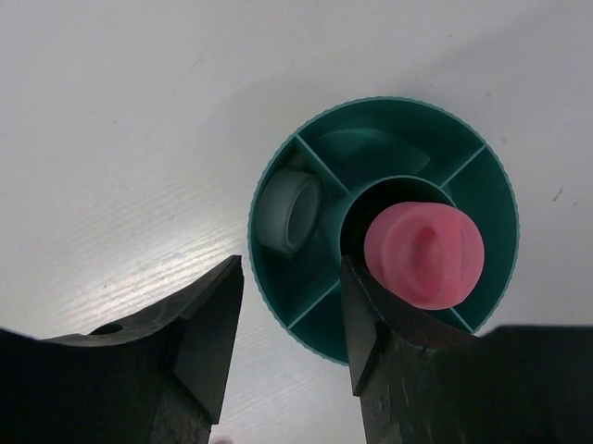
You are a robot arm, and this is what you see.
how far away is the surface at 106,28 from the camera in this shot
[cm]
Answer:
27.3 cm.
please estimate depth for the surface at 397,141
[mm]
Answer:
261 mm.
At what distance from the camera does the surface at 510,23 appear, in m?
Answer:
0.293 m.
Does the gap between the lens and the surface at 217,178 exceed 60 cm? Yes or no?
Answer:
No.
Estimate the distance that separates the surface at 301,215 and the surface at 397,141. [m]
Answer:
0.097 m.
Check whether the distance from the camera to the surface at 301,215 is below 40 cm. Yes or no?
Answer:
Yes.
